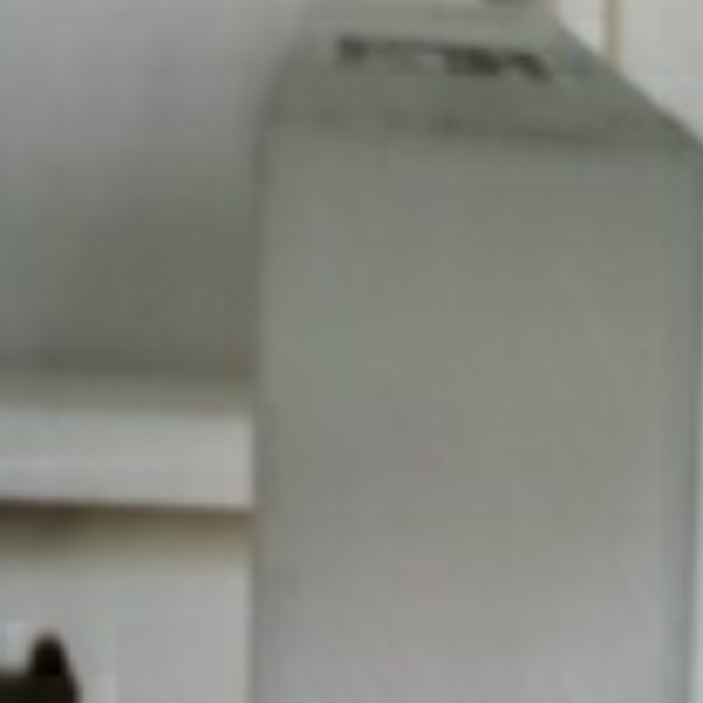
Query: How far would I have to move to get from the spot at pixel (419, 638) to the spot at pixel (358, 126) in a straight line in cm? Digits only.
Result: 2.0
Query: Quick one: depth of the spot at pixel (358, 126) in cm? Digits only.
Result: 7.1
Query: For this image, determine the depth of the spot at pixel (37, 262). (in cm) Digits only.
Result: 16.3
